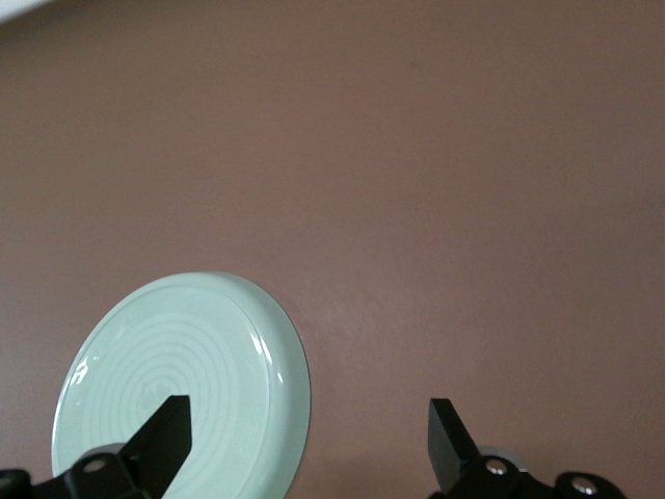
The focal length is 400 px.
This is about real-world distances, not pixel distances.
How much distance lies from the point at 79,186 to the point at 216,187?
160 mm

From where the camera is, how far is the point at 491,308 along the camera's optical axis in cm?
21.7

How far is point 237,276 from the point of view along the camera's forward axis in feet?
0.917

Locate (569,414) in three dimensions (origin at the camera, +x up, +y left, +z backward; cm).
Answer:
(-7.6, -11.1, -18.9)

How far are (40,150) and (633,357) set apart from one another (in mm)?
533

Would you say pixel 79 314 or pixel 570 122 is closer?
pixel 570 122

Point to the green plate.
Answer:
(176, 353)

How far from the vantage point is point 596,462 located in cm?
17.9

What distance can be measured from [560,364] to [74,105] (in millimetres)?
505

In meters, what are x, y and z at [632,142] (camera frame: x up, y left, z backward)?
(0.062, -0.165, -0.223)

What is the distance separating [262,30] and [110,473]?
1.224 ft

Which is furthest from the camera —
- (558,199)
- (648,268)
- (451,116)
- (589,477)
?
(451,116)

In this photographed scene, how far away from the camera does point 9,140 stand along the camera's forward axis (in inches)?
17.64

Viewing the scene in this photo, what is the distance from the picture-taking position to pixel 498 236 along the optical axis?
229 mm

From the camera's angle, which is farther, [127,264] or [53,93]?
[53,93]

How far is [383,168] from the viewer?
0.271m

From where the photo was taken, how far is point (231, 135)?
33.2 cm

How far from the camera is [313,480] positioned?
215mm
